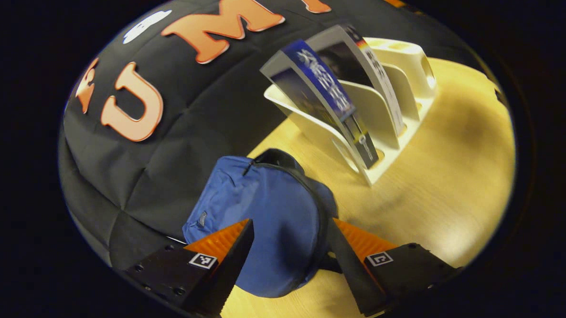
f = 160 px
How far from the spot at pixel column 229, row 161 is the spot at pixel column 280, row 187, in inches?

9.0 inches

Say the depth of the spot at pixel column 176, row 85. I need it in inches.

14.0 inches

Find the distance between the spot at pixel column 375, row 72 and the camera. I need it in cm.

16.5 centimetres

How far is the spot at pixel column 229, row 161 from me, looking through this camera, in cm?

41.9 centimetres

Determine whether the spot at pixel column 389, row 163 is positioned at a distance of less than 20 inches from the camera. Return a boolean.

True

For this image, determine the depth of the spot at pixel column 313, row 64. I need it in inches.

5.4 inches

